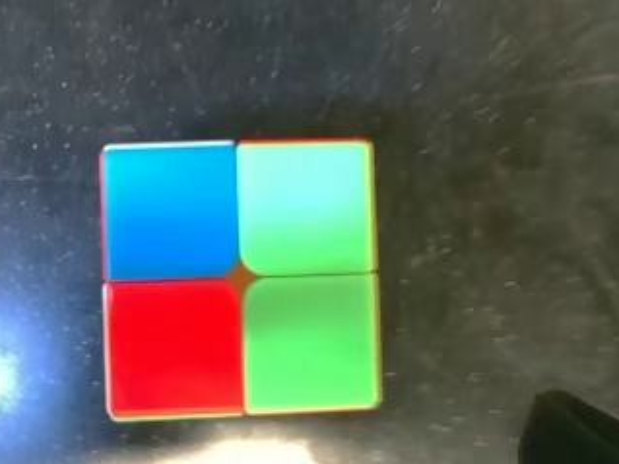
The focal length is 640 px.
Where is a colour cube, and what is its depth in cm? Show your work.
Pixel: (239, 220)
Endpoints: (105, 282), (375, 275)
Size in the image = √((375 - 105)² + (282 - 275)²) = 270 px
True size ≈ 4.8 cm
Distance = focal length · true size / size in the image = 640 · 4.8 / 270 = 11.4 cm
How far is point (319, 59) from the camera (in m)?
0.163
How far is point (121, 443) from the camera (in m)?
0.161
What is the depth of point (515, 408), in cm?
16.3
